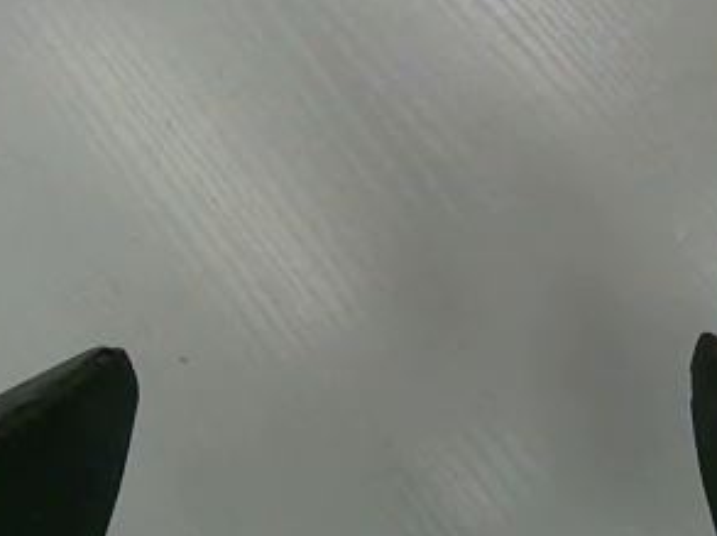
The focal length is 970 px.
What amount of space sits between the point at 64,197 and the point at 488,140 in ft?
0.44

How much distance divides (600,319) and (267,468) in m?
0.11

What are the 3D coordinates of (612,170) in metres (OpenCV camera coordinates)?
(0.069, -0.027, 0.258)

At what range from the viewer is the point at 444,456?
273 mm

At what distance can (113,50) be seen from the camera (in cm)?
30.1

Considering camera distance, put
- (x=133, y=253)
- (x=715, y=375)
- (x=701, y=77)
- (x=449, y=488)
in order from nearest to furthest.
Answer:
(x=715, y=375) < (x=701, y=77) < (x=449, y=488) < (x=133, y=253)

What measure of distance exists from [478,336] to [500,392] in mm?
17

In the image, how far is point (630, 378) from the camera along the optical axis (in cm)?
25.8

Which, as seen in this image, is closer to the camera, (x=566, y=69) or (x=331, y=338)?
(x=566, y=69)

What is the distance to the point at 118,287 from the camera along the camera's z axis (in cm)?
30.2

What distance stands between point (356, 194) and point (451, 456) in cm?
7.9

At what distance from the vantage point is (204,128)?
292mm

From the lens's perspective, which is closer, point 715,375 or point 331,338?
point 715,375

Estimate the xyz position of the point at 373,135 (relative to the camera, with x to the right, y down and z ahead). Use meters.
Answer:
(0.005, -0.038, 0.277)

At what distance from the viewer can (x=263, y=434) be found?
0.947 feet

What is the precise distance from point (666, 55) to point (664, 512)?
0.12 meters

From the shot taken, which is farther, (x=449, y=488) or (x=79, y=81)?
(x=79, y=81)

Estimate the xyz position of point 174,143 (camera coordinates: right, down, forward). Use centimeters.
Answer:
(-5.5, -3.8, 29.5)

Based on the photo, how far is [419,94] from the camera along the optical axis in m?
0.27

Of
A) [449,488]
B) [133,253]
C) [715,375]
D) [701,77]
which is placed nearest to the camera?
[715,375]

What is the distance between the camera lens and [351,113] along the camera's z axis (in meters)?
0.28

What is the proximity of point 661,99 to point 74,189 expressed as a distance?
0.18 m

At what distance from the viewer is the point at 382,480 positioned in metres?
0.28
